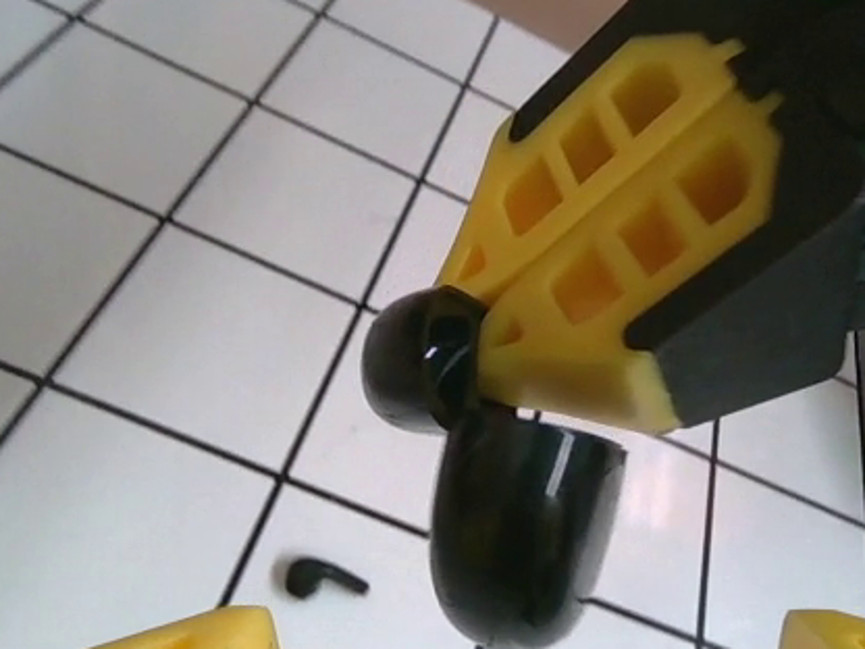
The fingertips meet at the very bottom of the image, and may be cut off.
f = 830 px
Are my fingertips within 40 centimeters of the black earbud at pixel (306, 573)? Write 1 for yes and 0 for no.
=> 1
